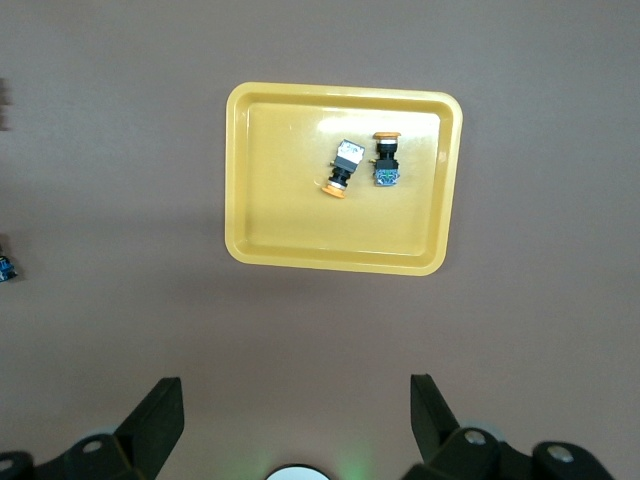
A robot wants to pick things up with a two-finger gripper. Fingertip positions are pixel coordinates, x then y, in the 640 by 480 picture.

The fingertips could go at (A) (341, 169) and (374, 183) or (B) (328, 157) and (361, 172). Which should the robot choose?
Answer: B

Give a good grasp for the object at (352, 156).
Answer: [[327, 162], [360, 175]]

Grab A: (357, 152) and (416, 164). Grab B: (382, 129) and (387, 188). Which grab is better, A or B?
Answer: B

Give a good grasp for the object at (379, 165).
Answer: [[367, 159], [403, 159]]

